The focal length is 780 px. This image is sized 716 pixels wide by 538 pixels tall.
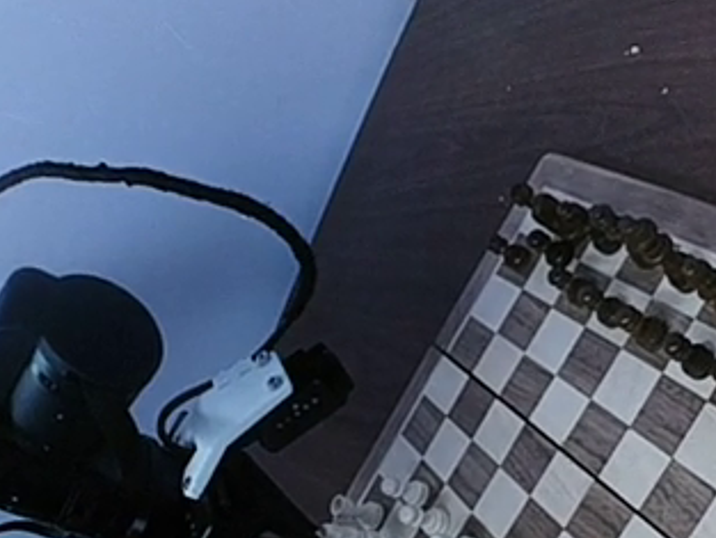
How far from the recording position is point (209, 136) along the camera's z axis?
0.79 meters

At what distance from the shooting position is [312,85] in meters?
0.84

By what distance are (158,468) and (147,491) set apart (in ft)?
0.05

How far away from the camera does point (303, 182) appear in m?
0.83

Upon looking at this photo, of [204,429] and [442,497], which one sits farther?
[442,497]

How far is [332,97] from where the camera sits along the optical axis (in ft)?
2.80

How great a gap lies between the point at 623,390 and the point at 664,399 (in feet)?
0.08

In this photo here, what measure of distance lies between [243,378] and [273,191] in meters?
0.46

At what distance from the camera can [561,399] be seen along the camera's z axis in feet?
1.26

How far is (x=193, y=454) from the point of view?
0.36m

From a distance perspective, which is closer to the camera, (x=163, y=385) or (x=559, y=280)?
(x=559, y=280)

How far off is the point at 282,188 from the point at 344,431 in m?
0.32

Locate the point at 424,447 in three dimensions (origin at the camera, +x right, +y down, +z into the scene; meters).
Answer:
(0.040, 0.107, 0.459)

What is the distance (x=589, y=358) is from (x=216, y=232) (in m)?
0.49

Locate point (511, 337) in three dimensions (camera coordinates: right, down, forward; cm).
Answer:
(8.8, 3.9, 43.8)

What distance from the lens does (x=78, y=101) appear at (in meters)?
0.72

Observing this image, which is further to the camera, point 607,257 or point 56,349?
point 607,257

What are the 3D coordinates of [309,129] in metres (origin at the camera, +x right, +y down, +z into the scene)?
(-0.053, -0.152, 0.839)

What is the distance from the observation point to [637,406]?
0.34 m

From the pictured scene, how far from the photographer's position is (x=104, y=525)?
0.34 metres

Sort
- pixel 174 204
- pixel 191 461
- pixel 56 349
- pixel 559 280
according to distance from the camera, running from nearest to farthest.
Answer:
pixel 56 349, pixel 191 461, pixel 559 280, pixel 174 204

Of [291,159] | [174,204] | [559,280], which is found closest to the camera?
[559,280]

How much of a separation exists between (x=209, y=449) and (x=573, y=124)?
0.33m
